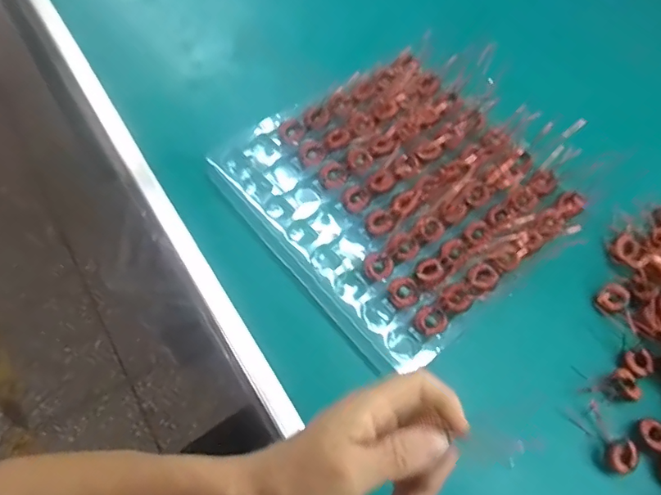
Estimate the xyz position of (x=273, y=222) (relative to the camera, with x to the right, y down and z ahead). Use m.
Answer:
(-0.054, -0.022, 0.465)

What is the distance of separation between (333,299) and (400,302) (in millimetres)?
59

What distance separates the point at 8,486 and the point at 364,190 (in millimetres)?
367

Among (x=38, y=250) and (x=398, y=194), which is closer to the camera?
(x=398, y=194)

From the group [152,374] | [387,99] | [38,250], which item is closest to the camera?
[387,99]

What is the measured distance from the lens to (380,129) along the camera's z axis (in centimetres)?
52.2

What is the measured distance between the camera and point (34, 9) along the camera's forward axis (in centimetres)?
58.7

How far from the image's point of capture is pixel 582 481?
386mm

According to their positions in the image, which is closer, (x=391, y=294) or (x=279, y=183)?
(x=391, y=294)

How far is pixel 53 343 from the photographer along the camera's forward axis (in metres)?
1.076

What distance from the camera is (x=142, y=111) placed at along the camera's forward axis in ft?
1.740

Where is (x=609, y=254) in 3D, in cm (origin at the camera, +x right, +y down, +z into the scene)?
(26.8, 0.8, 47.8)

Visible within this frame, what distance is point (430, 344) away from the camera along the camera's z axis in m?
0.416

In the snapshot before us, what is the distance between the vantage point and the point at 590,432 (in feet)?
1.322

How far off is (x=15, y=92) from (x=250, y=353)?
149.9cm

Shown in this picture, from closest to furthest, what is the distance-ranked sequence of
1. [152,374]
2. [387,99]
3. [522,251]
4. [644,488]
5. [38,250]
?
[644,488] < [522,251] < [387,99] < [152,374] < [38,250]

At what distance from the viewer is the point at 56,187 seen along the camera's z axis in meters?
1.259

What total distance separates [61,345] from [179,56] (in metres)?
0.793

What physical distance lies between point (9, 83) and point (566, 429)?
1.701m

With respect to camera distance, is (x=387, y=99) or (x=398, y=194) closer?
(x=398, y=194)

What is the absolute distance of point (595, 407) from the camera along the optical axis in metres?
0.410

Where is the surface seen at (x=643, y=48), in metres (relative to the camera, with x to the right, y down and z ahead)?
(0.468, -0.295, 0.767)

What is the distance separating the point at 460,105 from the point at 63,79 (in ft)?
1.421
